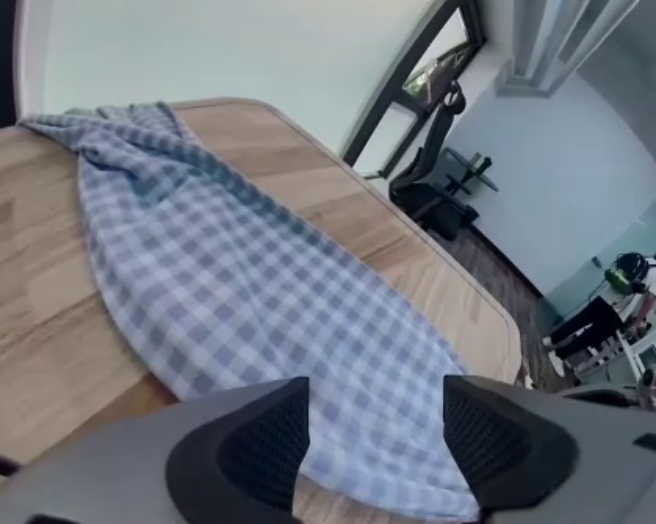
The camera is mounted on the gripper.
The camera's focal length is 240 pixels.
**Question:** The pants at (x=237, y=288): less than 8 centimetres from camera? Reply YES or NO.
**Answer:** NO

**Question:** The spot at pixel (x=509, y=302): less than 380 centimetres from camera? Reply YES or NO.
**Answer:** YES

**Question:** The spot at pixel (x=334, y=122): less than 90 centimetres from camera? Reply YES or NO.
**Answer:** NO

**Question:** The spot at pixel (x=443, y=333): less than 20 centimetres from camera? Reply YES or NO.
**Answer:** NO

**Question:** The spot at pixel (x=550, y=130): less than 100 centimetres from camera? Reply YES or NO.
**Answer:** NO

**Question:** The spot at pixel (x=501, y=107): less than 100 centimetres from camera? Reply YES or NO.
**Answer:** NO

